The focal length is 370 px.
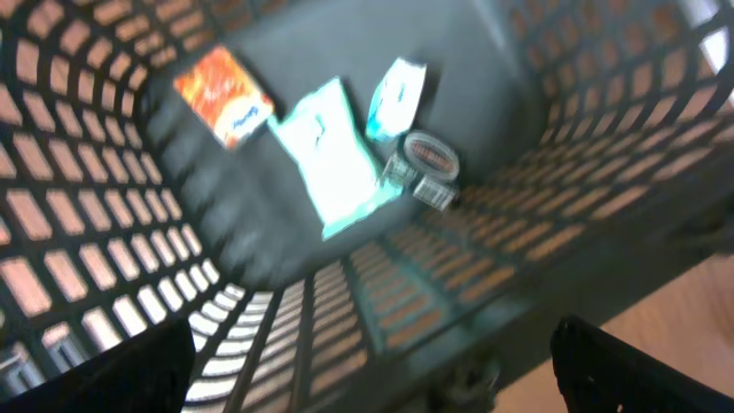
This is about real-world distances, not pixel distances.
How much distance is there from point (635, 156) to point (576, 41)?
0.145 metres

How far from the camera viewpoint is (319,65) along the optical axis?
35.3 centimetres

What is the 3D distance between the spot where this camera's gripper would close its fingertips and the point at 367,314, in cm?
10.1

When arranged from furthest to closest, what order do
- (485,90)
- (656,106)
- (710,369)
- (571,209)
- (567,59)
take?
(710,369), (485,90), (567,59), (656,106), (571,209)

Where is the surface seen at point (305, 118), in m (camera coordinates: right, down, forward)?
(-0.056, -0.077, 0.322)

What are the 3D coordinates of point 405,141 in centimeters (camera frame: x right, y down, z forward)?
(3.1, -5.7, 32.4)

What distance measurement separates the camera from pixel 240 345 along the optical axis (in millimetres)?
237

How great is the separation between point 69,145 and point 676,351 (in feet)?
1.999

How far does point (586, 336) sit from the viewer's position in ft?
0.262

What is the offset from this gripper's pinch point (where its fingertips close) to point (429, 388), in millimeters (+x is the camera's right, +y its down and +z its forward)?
(20, 23, 21)

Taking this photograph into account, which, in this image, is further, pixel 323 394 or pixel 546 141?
pixel 546 141

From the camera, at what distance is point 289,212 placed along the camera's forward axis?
0.352 metres

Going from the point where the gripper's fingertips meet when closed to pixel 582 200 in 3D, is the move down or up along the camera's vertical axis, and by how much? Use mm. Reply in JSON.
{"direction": "up", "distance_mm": 38}

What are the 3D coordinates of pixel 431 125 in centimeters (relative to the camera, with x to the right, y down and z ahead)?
(6.0, -8.0, 36.4)

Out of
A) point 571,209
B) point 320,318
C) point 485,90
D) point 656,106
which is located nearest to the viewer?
point 571,209

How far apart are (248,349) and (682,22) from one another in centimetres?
33.8

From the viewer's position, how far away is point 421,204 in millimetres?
356

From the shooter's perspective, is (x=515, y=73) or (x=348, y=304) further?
(x=515, y=73)

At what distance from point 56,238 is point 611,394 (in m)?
0.241

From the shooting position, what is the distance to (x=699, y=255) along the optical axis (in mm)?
128

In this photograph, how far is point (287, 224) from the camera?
352 mm

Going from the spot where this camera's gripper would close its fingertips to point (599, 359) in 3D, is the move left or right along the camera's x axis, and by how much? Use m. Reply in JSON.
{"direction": "right", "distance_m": 0.047}

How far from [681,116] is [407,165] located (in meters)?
0.179

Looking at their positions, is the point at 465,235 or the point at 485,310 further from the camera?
the point at 465,235

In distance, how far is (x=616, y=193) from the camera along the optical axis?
179 mm

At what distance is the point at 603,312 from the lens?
0.126 meters

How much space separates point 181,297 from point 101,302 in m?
0.070
